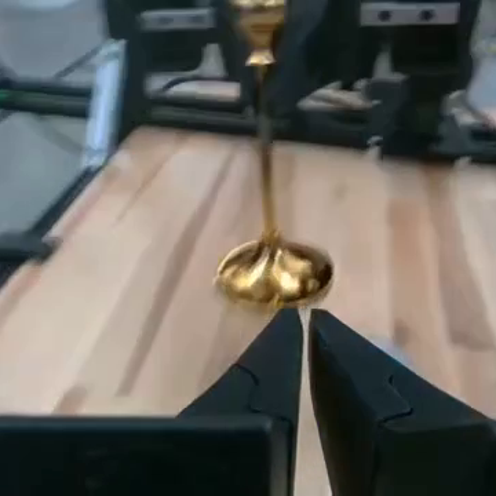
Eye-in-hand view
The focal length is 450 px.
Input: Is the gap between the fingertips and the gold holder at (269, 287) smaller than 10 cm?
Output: no
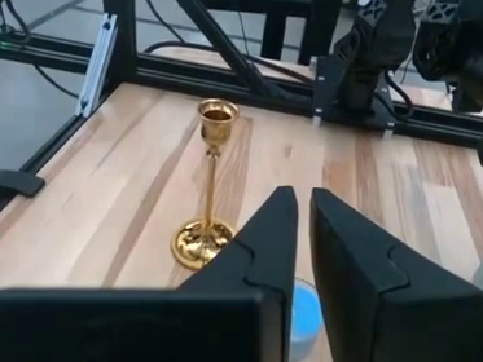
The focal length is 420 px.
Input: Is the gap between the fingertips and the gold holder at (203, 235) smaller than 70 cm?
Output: yes
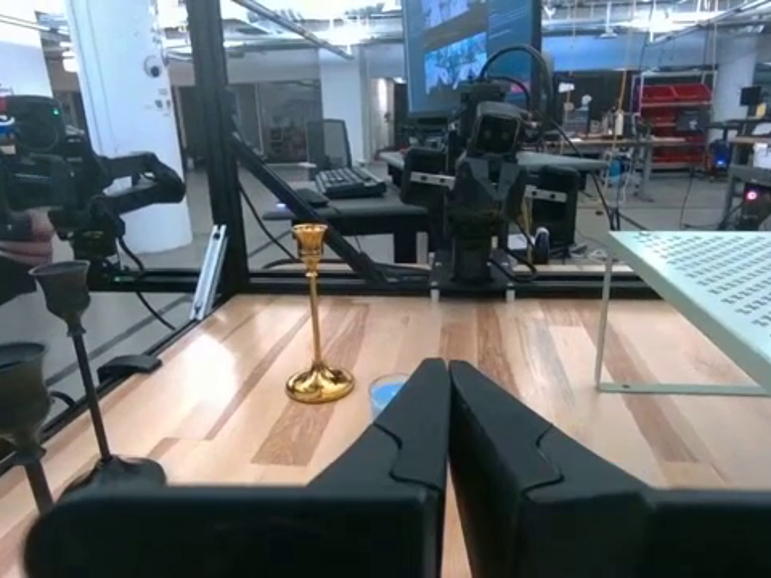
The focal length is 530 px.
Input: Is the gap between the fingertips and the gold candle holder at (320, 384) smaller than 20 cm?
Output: no
